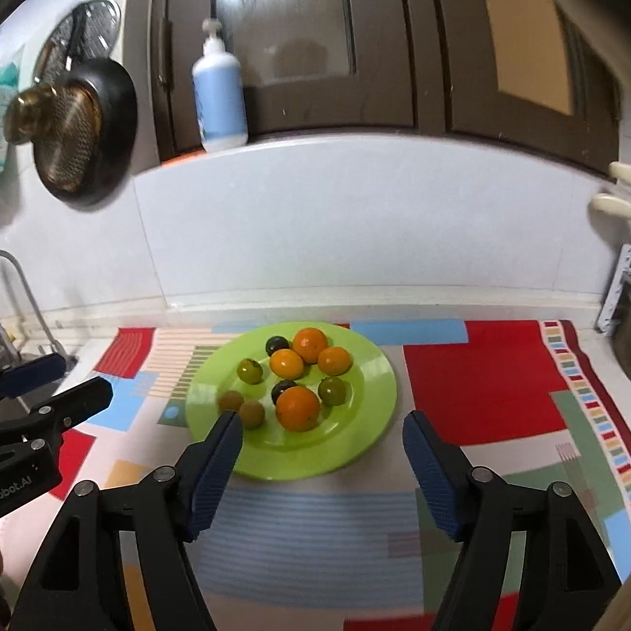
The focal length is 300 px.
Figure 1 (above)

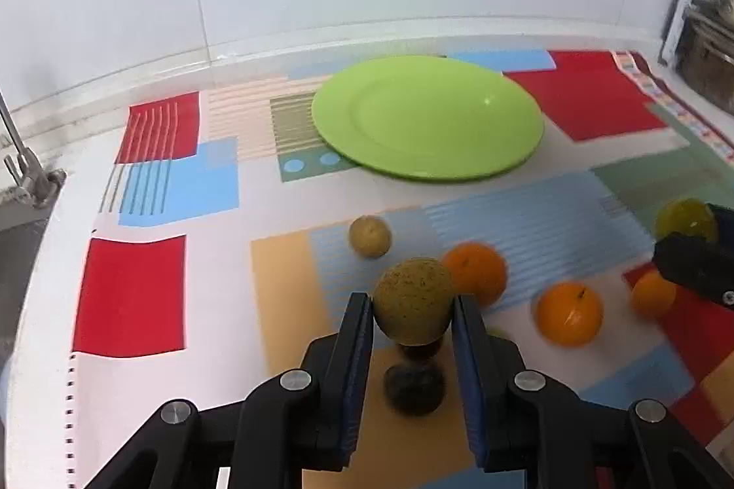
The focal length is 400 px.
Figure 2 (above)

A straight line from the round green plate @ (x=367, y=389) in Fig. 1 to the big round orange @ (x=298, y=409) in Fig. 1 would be 81 mm long.
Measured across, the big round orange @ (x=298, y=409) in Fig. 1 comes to 40 mm.
